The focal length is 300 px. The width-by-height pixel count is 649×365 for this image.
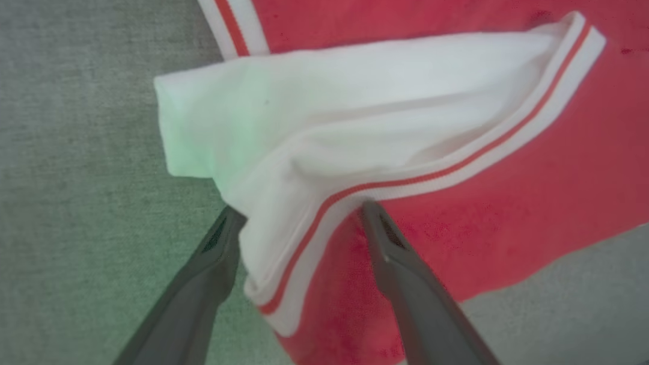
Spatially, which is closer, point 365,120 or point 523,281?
point 365,120

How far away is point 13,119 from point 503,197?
17.0 centimetres

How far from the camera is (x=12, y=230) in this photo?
85 millimetres

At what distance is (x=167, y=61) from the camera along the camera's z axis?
0.087 metres

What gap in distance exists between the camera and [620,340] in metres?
0.165

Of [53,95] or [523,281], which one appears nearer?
[53,95]

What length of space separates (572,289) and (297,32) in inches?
6.62

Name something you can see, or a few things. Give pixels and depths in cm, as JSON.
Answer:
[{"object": "folded white sleeve", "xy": [344, 104], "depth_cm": 8.8}]

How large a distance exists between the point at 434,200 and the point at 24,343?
0.153 m

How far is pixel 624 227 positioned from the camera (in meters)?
0.136

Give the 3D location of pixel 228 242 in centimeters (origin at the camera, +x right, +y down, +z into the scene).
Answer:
(-2.6, 1.6, 8.0)

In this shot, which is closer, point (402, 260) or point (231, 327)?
point (402, 260)

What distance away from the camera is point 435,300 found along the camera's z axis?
6.8 centimetres

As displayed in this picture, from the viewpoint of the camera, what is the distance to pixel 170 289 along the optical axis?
2.64 inches

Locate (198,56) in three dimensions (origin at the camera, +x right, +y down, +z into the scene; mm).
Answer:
(-40, -40, 88)

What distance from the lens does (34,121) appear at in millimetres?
81

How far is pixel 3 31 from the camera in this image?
0.076 meters

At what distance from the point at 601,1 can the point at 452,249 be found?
11.3 centimetres
